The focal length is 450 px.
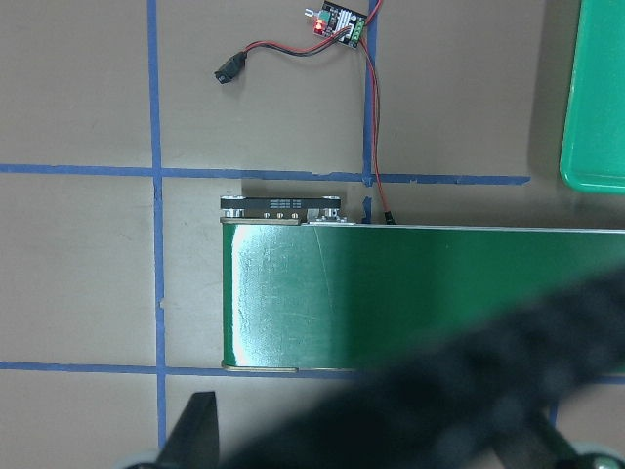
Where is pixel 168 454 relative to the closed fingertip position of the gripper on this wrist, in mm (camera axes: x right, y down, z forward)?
(-49, -3, -48)

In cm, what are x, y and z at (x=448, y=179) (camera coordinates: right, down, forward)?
(15.2, -6.5, 51.5)

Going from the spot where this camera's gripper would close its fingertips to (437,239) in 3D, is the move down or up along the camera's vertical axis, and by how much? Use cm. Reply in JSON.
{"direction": "up", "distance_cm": 5.4}

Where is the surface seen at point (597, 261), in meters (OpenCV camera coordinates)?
(0.286, 0.025, 0.458)

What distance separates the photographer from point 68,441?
56.5 cm

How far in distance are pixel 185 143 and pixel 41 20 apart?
0.666ft

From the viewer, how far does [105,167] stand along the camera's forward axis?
0.517 metres

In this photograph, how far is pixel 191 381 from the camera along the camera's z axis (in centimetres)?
55.2

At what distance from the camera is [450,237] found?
45.4 cm

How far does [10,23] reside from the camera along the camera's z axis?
1.625 ft

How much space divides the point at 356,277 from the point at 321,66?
9.20 inches

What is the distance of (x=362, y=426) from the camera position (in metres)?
0.168

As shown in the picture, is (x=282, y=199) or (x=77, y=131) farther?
(x=77, y=131)

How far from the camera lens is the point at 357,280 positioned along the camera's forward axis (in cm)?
46.0

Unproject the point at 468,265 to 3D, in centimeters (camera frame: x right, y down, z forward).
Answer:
(15.5, 2.9, 45.8)

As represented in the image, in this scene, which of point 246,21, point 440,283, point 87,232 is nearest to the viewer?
point 440,283

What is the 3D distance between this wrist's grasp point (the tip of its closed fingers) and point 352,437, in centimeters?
1.5

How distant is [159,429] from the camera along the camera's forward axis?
0.562m

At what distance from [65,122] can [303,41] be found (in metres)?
0.281

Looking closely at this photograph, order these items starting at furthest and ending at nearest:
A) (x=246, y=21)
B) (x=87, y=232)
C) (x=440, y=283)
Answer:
(x=87, y=232)
(x=246, y=21)
(x=440, y=283)

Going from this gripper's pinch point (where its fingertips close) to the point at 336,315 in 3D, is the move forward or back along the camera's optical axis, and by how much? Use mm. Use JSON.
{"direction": "forward", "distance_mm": 305}

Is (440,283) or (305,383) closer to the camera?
(440,283)

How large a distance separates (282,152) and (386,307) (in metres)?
0.206

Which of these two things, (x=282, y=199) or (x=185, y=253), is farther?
(x=185, y=253)

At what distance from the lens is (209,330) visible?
0.542 m

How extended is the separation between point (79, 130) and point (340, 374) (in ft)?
1.361

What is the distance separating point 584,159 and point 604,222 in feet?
0.256
